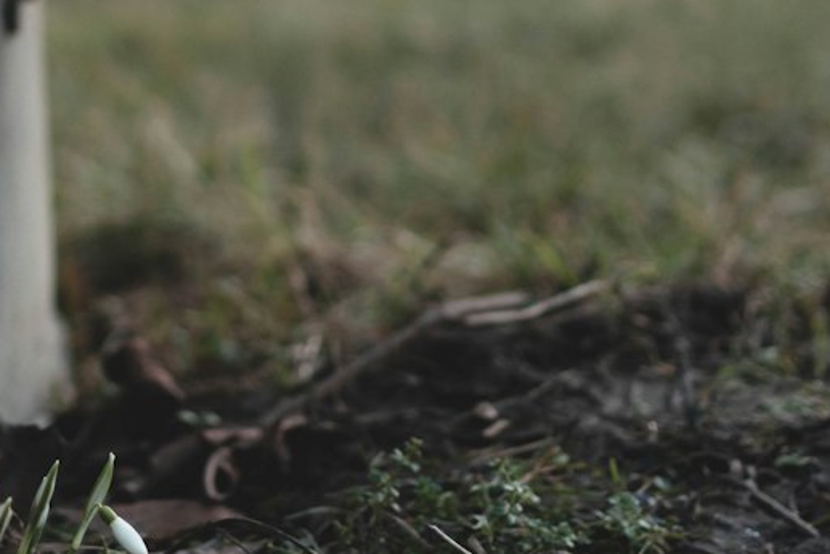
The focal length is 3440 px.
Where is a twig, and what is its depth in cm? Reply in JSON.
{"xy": [423, 326], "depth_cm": 122.4}
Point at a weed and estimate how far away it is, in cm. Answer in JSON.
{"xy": [504, 530], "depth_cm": 104.4}
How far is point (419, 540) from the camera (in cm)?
104.1
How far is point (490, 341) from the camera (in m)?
1.23
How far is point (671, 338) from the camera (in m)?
1.23
